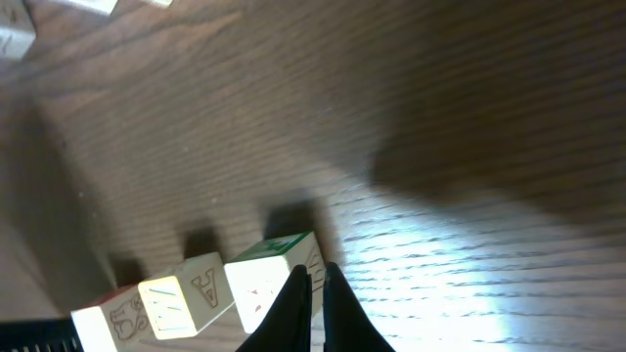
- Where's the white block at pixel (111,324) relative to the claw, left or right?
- left
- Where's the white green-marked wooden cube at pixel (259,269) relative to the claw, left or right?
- left
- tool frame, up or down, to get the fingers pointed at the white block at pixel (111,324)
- down
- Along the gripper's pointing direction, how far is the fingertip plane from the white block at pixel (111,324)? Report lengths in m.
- roughly 0.052 meters
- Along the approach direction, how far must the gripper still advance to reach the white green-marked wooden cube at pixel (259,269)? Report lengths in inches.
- roughly 0.9 inches
